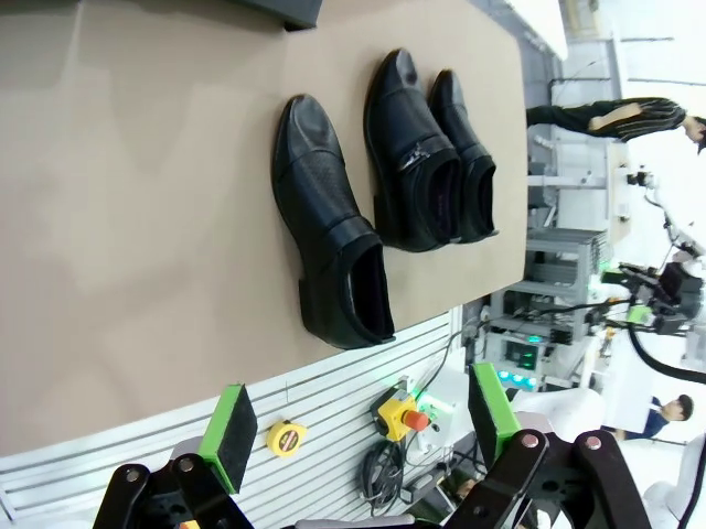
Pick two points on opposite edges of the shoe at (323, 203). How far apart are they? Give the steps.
Actual size ≈ 26.4 cm
Edge pixels: (299, 96), (357, 347)
Size in the image = √((357 − 299)² + (347 − 96)²) = 258 px
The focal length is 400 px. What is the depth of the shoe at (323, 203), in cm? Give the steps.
Depth = focal length × actual size / size in the image = 400 × 26.4 / 258 = 40.9 cm
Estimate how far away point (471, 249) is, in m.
0.71
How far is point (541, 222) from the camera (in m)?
3.17
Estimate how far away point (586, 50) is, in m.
2.90
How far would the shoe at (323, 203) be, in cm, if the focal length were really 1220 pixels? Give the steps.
Depth = focal length × actual size / size in the image = 1220 × 26.4 / 258 = 124.8 cm
